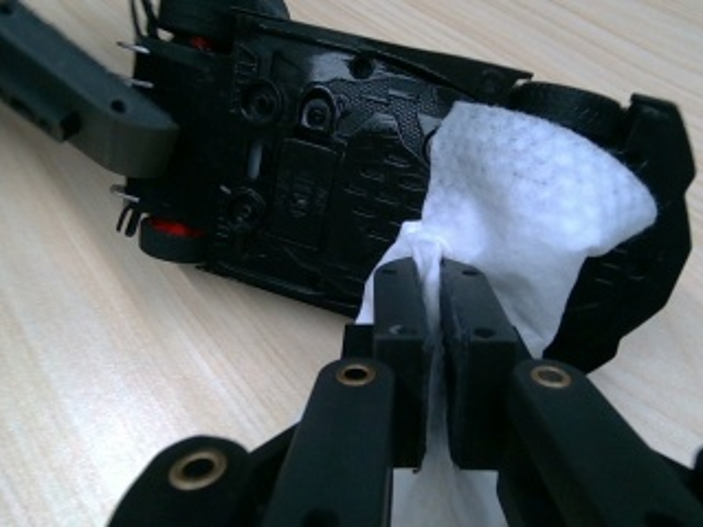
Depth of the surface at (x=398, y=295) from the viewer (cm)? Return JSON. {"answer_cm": 8.1}
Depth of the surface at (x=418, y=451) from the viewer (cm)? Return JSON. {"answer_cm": 7.3}
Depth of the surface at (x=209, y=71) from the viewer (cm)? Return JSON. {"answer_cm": 12.7}
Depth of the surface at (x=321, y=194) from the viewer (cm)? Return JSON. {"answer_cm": 11.0}
